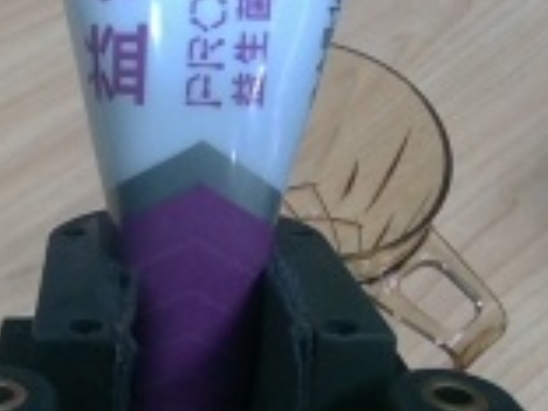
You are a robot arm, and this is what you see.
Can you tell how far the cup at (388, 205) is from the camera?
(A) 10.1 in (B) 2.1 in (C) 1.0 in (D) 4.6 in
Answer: (A)
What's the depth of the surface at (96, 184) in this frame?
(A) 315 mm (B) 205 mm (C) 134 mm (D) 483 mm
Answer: (A)
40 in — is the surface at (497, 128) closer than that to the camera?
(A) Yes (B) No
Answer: (A)
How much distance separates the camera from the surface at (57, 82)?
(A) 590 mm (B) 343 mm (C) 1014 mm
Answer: (B)
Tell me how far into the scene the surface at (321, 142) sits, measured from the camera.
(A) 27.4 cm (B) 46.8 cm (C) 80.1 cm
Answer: (A)
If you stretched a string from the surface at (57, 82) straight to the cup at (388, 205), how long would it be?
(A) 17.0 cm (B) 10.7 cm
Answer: (A)
